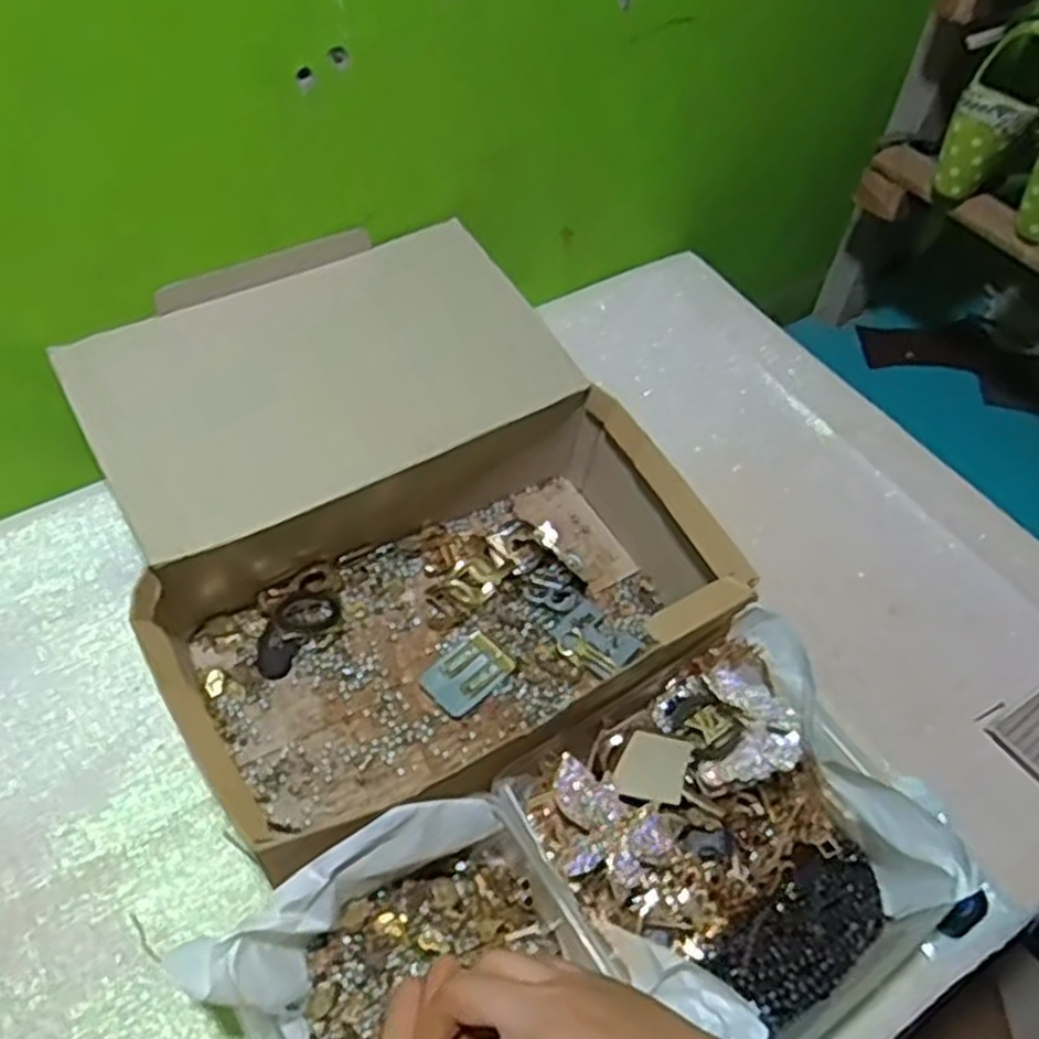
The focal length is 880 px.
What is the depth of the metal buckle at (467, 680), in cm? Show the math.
Endpoints: (434, 702), (498, 646)
Physical size ≈ 5.8 cm
Size in the image = √((498 - 434)² + (702 - 646)²) = 85 px
Depth = focal length × physical size / size in the image = 880 × 5.8 / 85 = 60.0 cm
